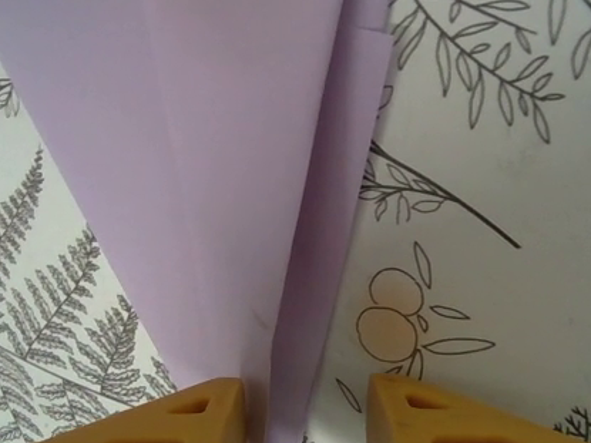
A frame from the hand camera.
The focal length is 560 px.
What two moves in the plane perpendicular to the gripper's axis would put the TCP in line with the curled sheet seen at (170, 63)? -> Left by 0.024 metres and up by 0.051 metres.
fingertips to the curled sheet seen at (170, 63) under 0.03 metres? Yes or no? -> No.
